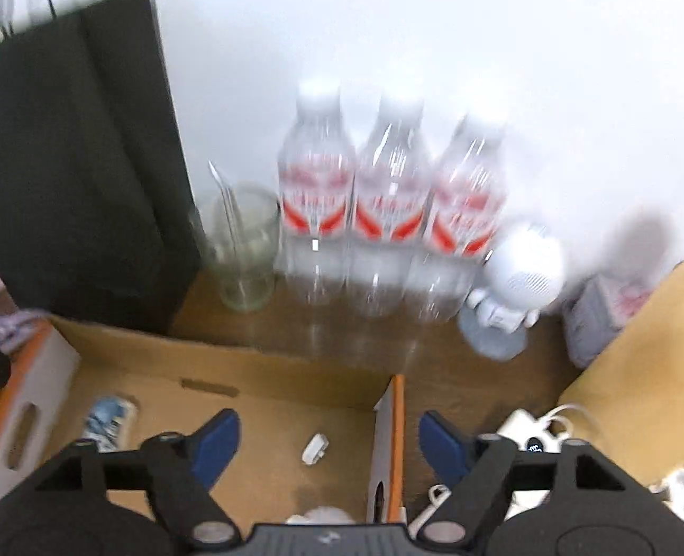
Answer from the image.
Question: Quick one: depth of the spot at pixel (450,45)?
A: 12.8 centimeters
B: 102.8 centimeters
C: 51.3 centimeters
D: 25.6 centimeters
Answer: D: 25.6 centimeters

Question: Checking: how far is the spot at pixel (568,169) from the spot at pixel (77,389)?
A: 17.7 centimeters
B: 88.7 centimeters
C: 30.3 centimeters
D: 51.8 centimeters
Answer: D: 51.8 centimeters

Question: Depth estimate for the spot at pixel (568,169), please.
A: 30.8 centimeters
B: 16.0 centimeters
Answer: A: 30.8 centimeters

Question: I'd like to know which is nearer the camera: the spot at pixel (459,167) or the spot at pixel (593,256).
A: the spot at pixel (459,167)
B: the spot at pixel (593,256)
Answer: A: the spot at pixel (459,167)

Question: Work out how far the spot at pixel (518,131) is from the camera's viewpoint.
A: 29.7 centimeters
B: 59.0 centimeters
Answer: A: 29.7 centimeters

Question: Distance of the spot at pixel (77,389) from the lens?
A: 101.3 centimeters
B: 179.7 centimeters
C: 32.2 centimeters
D: 57.1 centimeters
Answer: C: 32.2 centimeters

Question: Tell me how far into the scene the spot at pixel (334,310) sits, measured from the camera.
A: 15.1 centimeters
B: 21.2 centimeters
C: 29.9 centimeters
D: 42.1 centimeters
Answer: D: 42.1 centimeters

